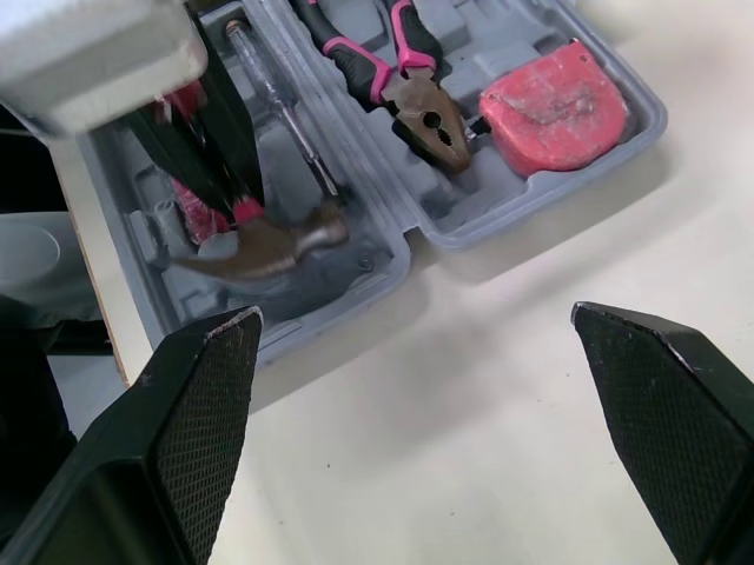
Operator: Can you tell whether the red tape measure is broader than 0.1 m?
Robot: No.
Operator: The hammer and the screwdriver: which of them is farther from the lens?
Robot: screwdriver
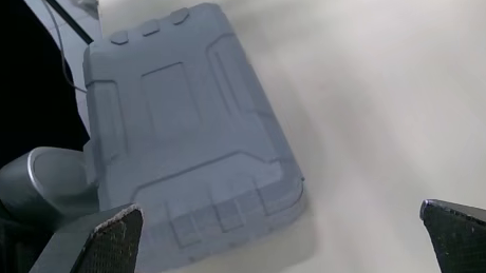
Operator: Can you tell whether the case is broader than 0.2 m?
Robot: No.
